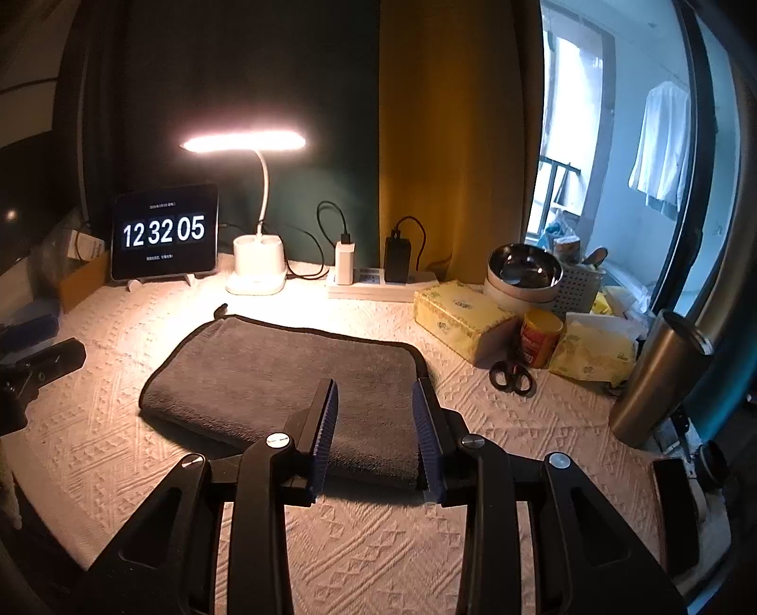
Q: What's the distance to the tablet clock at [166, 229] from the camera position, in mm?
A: 439
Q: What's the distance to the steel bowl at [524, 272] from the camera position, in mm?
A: 407
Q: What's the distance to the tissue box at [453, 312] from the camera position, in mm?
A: 362
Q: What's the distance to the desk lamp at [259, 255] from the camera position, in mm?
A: 467
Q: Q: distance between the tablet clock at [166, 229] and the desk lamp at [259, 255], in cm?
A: 21.2
